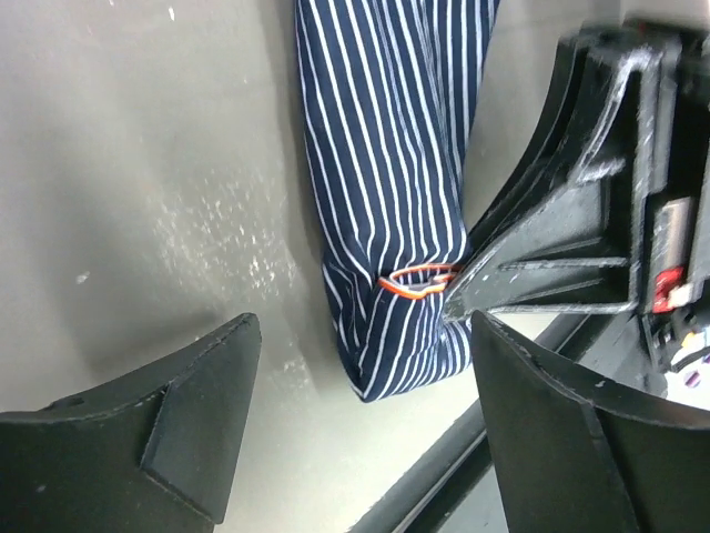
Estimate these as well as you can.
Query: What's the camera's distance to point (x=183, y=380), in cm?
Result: Around 8.9 cm.
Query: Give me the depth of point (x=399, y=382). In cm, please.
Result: It's about 17.4 cm away.
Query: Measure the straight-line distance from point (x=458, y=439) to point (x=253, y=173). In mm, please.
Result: They're about 182 mm apart.
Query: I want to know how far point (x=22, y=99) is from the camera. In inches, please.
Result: Depth: 4.8 in.
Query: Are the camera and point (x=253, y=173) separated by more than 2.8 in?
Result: Yes
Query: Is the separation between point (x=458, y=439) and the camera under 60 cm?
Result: Yes
